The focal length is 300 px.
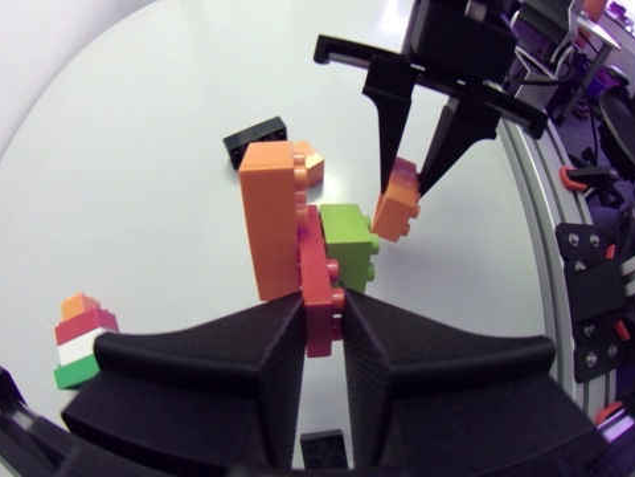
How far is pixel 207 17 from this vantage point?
0.453 meters

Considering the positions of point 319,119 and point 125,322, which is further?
point 319,119

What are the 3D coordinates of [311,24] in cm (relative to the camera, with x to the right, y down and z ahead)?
(-1.2, -36.8, 42.7)

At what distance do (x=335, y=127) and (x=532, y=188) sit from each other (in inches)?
9.21

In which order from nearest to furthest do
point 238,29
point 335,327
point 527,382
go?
point 527,382 < point 335,327 < point 238,29

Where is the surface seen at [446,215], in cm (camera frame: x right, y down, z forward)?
(12.8, -2.1, 27.8)

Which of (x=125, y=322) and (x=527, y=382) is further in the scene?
(x=125, y=322)

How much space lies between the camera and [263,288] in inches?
6.25

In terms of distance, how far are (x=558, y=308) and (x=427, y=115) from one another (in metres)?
0.268

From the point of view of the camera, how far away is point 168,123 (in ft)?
1.070

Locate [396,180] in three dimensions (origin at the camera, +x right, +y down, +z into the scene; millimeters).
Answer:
(54, -39, 199)

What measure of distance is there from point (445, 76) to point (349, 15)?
0.440 metres

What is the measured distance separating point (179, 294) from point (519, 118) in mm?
300

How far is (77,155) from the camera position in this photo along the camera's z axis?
0.311m

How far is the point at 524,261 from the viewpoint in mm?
257

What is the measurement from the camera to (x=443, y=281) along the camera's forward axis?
251 millimetres

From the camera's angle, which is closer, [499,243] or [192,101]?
[499,243]

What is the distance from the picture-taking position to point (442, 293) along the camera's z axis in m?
0.247

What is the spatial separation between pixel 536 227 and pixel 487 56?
23.9cm

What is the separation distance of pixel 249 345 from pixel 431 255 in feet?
0.758

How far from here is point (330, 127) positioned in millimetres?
321

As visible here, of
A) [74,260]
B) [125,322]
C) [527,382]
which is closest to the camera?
[527,382]

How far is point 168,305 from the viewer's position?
0.239m
